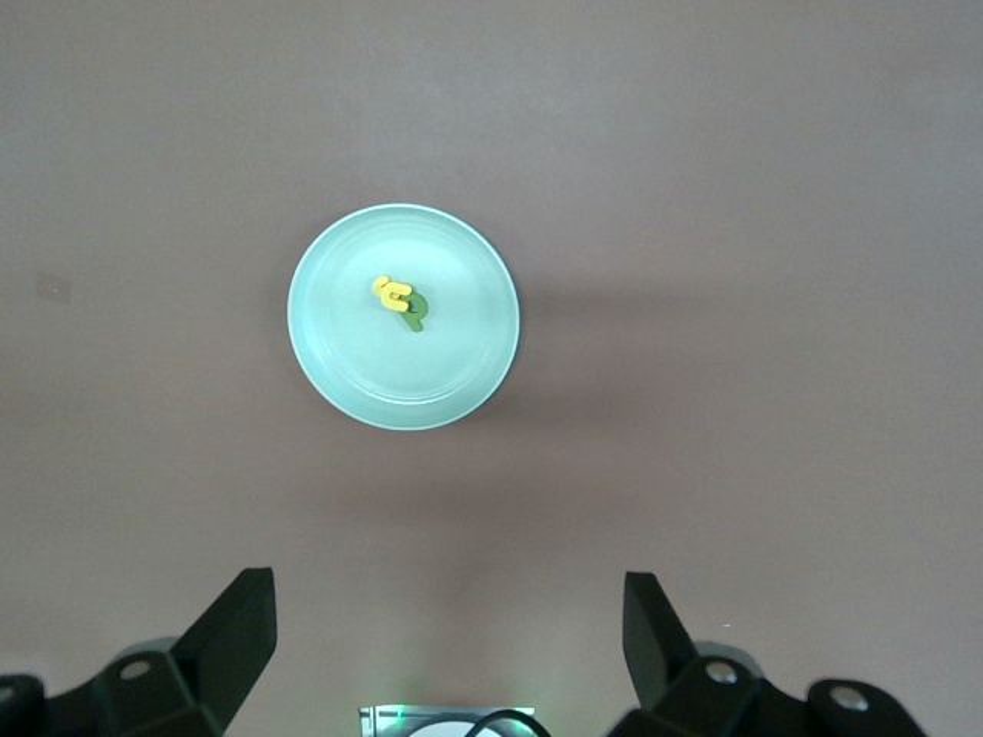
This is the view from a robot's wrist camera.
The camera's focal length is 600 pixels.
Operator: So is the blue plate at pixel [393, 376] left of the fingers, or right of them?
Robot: Left
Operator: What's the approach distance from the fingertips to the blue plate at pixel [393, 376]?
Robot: Approximately 386 millimeters
